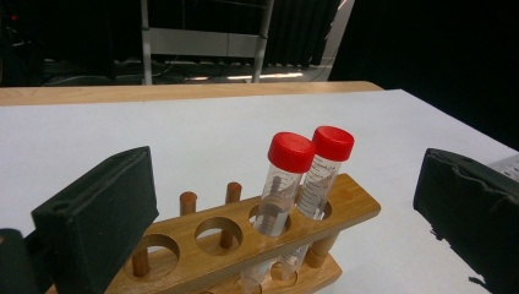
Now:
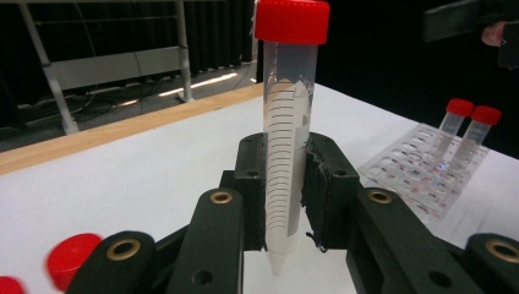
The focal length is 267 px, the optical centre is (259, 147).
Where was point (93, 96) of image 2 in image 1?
[171, 65]
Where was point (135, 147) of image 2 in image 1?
[249, 106]
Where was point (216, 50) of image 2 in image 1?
[289, 48]
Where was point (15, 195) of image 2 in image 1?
[161, 117]
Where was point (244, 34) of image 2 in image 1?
[319, 38]
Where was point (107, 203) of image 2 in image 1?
[232, 143]
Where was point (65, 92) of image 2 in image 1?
[152, 56]
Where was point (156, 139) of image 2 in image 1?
[265, 103]
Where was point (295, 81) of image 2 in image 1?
moved
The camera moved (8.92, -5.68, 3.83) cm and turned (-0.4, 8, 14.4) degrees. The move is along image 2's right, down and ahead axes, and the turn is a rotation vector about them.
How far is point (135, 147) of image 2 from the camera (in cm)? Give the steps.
Same point in image 1: (249, 106)
Lens distortion: small
With the camera's turn undone = (249, 106) rotated by (0.4, -8, -14.4) degrees = (201, 112)
Shift in x = 201 - 135 = 66 px
Pixels from centre = 201 - 259 = -58 px
Depth = (focal length × move right - pixels from centre × move ahead) / shift = (267 × 8.92 - (-58) × 3.83) / 66 = (2381.64 - (-222.14)) / 66 = 2603.78 / 66 = 39.5 cm
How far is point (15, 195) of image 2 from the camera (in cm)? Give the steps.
Same point in image 1: (161, 117)
Lens distortion: small
With the camera's turn undone = (161, 117) rotated by (0.4, -8, -14.4) degrees = (111, 145)
Shift in x = 111 - 15 = 96 px
Pixels from centre = 111 - 259 = -148 px
Depth = (focal length × move right - pixels from centre × move ahead) / shift = (267 × 8.92 - (-148) × 3.83) / 96 = (2381.64 - (-566.84)) / 96 = 2948.48 / 96 = 30.7 cm
